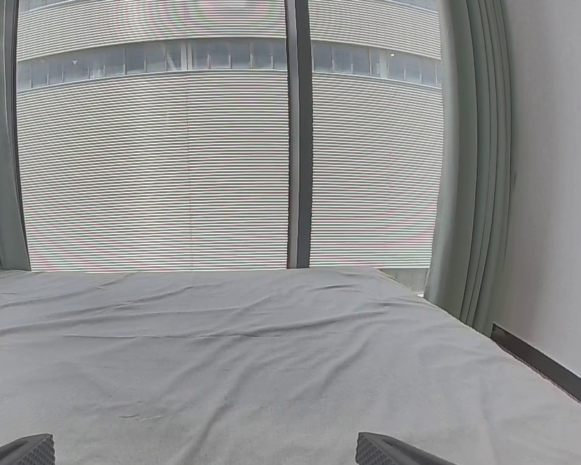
[request] I'm trying to tell which is farther from the camera, point (160, 133) or point (466, 341).
[reply] point (160, 133)
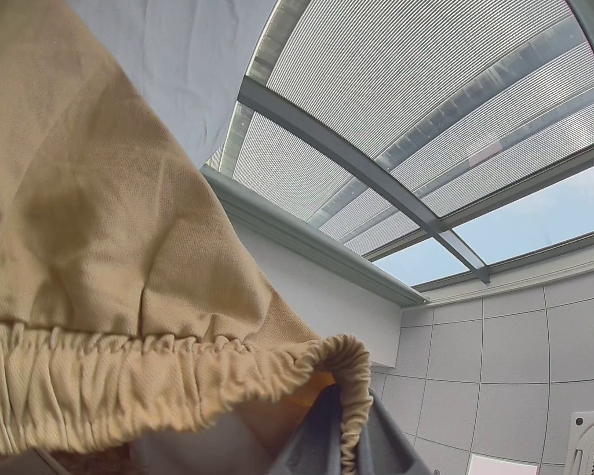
[request] I'm trying to tell which is farther from the camera, point (448, 219) or point (438, 118).
[reply] point (448, 219)
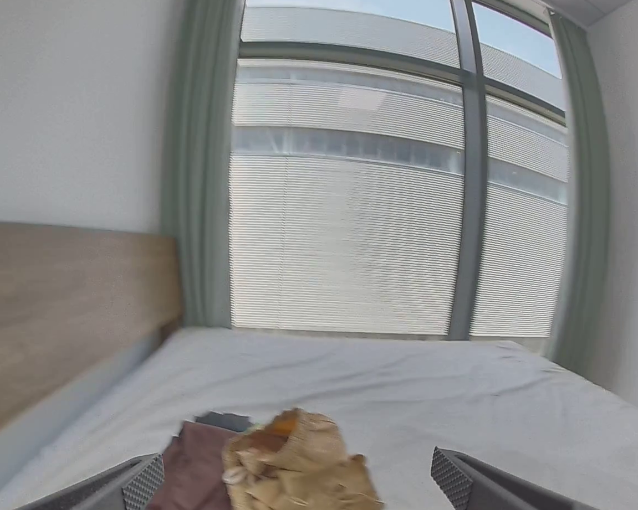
[request] I'm trying to tell which is farther from the camera, point (432, 302) or point (118, 209).
[reply] point (432, 302)
